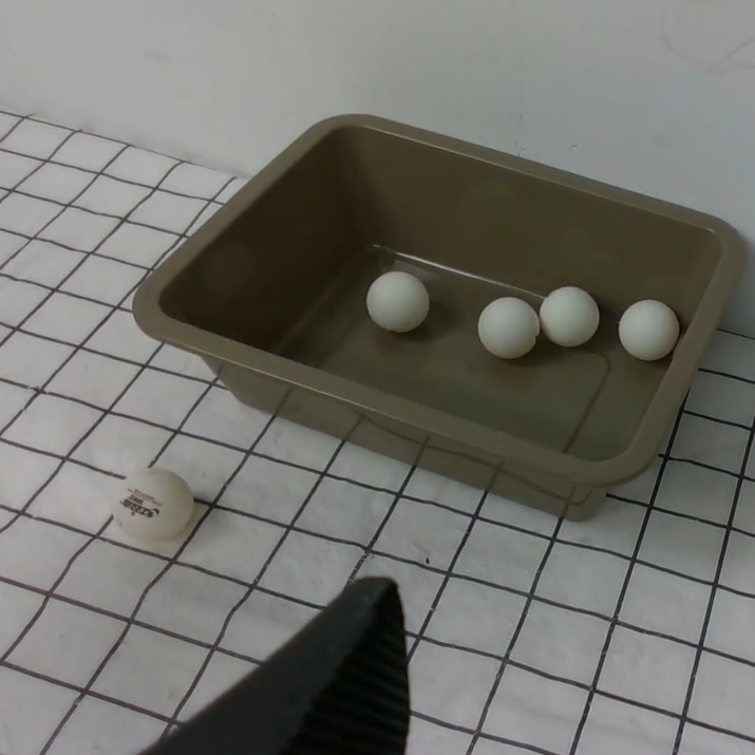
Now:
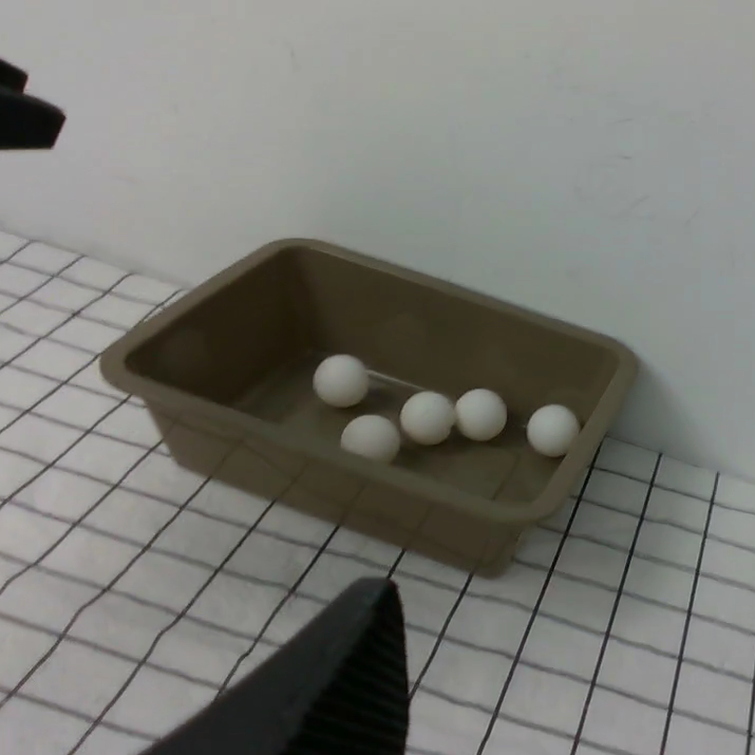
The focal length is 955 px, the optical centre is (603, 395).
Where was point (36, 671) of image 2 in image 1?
[107, 663]
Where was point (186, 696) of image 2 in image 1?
hidden
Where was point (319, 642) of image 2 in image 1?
on the gripper
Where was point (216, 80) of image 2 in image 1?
out of view
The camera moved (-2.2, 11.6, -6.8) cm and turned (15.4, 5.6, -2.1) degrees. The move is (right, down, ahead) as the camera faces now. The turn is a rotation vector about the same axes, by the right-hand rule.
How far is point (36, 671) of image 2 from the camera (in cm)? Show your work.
Same point in image 1: (107, 663)
Lens distortion: small
Corrected for the turn = (107, 663) rotated by (-15.4, -5.6, 2.1) degrees = (-109, 975)
Disparity in y = 975 - 671 = 304 px
Pixels from centre = 975 - 395 = 580 px
Depth = (focal length * move down - pixels from centre * move ahead) / disparity = (955 * 11.6 - 580 * (-6.8)) / 304 = (11078 - (-3944)) / 304 = 15022 / 304 = 49.4 cm
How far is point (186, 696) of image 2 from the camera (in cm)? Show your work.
Same point in image 1: hidden, so can't triangulate
Depth: about 48.2 cm
